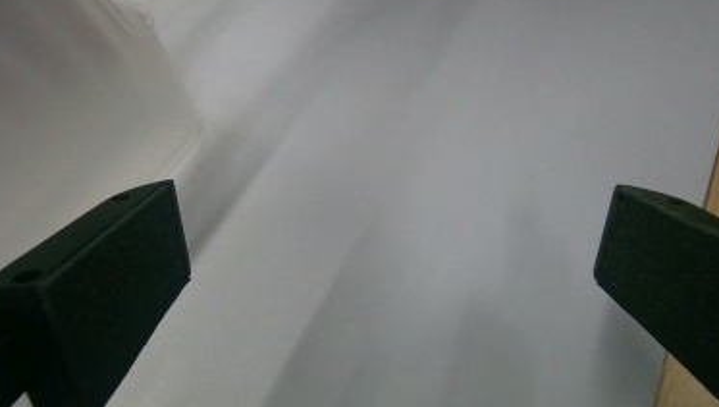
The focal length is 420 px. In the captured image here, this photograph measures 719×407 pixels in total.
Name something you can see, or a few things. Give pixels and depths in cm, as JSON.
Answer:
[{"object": "tray", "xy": [49, 91], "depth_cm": 12.5}]

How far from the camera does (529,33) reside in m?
0.180

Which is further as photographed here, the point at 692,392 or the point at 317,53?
the point at 317,53

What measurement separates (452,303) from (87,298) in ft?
0.317

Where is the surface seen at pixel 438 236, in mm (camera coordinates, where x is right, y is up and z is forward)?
(26, -11, 140)

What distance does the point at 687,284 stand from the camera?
69 millimetres

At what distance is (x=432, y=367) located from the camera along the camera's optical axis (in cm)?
11.9

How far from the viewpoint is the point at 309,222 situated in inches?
6.05

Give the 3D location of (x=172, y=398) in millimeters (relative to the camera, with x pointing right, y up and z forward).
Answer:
(-59, -61, 130)

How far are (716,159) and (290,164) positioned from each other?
0.489ft

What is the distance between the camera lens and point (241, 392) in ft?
0.416

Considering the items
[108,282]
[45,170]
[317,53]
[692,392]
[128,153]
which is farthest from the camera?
[317,53]

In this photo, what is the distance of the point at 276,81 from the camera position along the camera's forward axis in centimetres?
19.7

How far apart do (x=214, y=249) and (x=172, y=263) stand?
0.074 m

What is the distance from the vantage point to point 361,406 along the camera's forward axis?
118 millimetres

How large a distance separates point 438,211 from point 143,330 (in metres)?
0.099

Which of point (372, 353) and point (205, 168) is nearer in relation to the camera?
point (372, 353)

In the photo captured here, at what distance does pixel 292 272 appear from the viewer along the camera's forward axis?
0.474 ft
